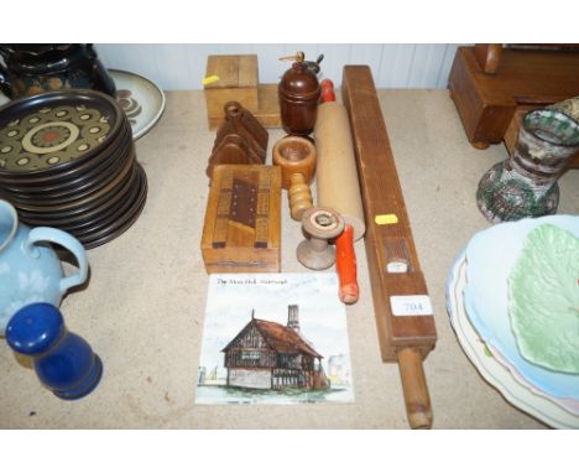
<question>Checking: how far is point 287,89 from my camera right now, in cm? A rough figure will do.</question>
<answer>71 cm</answer>
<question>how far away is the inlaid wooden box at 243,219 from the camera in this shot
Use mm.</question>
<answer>603 mm</answer>
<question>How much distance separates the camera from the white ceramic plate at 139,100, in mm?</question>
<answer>819 mm</answer>
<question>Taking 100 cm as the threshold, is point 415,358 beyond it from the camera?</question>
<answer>no</answer>
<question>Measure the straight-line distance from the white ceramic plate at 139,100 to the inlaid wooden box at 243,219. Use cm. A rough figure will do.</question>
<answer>34 cm</answer>
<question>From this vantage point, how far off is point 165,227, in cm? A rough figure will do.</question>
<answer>68 cm</answer>
